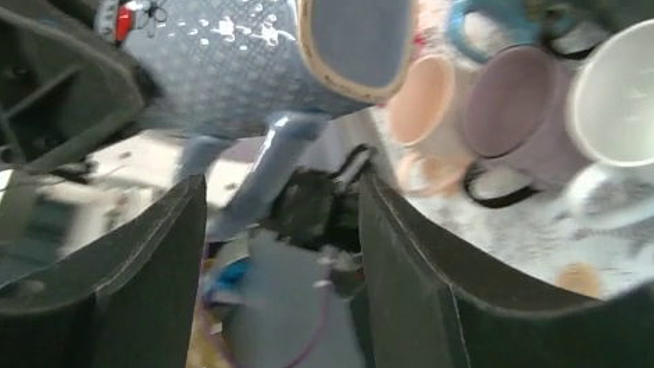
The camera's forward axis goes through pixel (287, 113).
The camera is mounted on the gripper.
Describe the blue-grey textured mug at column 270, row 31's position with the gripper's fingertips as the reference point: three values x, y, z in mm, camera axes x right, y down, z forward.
[-3, -39, -15]

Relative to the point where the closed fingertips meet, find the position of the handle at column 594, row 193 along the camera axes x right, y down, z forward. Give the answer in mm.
[181, 28, 167]

